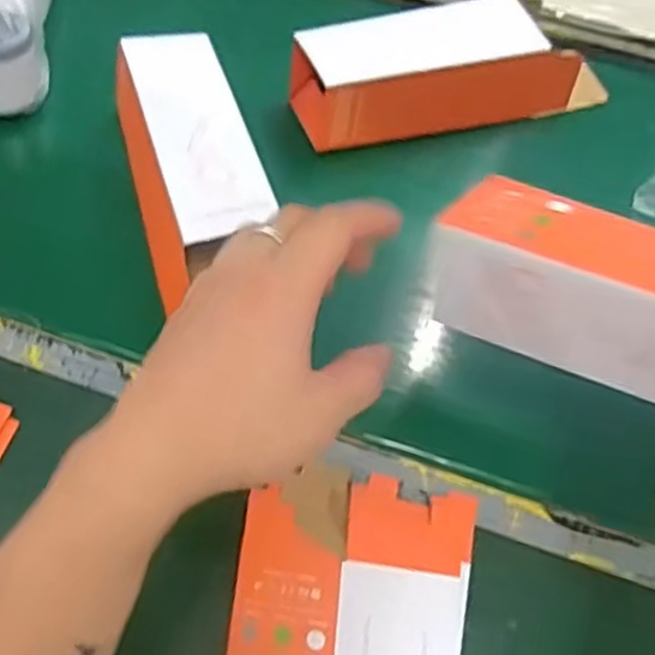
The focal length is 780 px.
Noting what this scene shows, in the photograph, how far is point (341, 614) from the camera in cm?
39.5

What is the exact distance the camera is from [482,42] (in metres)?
0.576

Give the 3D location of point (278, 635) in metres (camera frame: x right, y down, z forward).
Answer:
(-0.025, 0.156, 0.386)

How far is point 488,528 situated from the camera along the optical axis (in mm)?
439

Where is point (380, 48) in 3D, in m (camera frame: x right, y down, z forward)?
(0.034, -0.192, 0.560)

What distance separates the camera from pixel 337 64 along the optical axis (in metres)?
0.547

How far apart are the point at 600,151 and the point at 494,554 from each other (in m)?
0.342

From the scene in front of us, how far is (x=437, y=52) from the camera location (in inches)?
22.23

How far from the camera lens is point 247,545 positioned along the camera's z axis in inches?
16.01

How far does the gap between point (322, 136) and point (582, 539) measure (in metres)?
0.320

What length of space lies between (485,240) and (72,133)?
1.351 feet

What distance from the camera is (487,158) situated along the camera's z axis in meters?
0.621

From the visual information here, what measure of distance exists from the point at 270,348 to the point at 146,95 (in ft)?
0.990

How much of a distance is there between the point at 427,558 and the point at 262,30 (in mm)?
459

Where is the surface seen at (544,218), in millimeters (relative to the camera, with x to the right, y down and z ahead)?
(101, -51, 391)

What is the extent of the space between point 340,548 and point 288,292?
18.3 cm

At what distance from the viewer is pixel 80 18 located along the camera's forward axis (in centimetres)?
64.8

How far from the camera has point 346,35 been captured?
569mm
